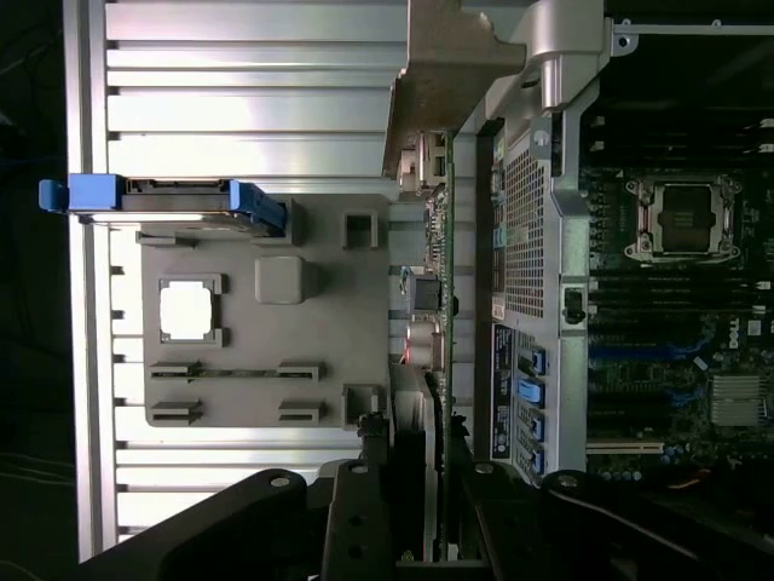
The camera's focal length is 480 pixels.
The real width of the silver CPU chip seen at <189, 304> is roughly 5.0 cm.
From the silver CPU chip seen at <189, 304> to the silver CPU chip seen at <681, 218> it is 43.0 cm.
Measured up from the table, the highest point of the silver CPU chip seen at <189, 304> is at 2.2 cm.
